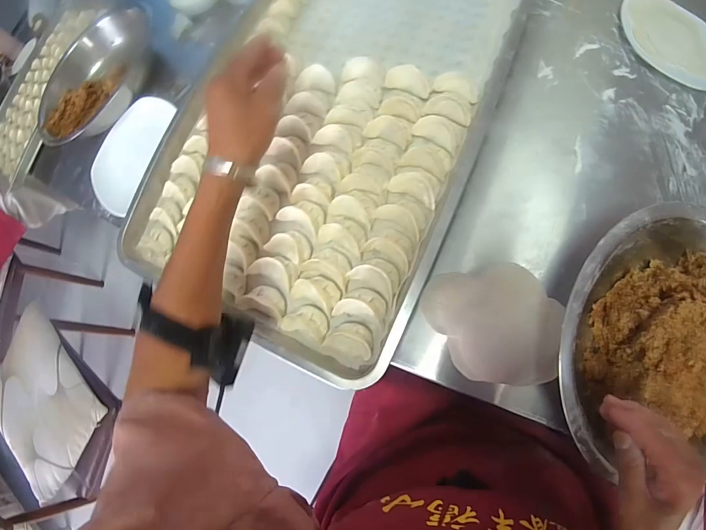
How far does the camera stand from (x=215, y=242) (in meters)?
0.307

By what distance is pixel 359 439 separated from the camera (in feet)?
1.557

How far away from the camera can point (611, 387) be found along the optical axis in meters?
0.337

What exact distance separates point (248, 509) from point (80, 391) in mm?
715

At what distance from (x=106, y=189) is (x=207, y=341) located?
41.2 centimetres

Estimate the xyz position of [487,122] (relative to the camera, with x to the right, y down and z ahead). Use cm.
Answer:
(14.3, -15.4, 39.8)

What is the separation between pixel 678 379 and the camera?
0.259 metres

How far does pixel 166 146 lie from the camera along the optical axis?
0.492m

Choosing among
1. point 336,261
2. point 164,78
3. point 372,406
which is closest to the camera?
point 336,261

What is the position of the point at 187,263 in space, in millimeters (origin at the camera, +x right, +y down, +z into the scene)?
(-127, -1, 292)

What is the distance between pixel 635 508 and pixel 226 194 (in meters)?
0.378

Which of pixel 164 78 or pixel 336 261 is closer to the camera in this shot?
pixel 336 261

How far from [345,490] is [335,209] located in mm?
305

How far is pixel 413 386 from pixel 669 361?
11.69 inches

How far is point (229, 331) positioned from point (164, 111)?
42.0 cm

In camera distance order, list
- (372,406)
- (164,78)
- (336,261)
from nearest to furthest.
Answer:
(336,261) < (372,406) < (164,78)

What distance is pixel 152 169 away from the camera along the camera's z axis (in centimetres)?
48.7

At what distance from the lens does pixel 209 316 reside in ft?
1.011

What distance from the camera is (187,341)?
0.289 metres

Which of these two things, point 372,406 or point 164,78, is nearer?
point 372,406

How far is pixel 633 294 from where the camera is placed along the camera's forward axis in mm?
330

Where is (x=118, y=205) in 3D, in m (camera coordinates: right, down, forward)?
(-0.366, -0.094, 0.548)
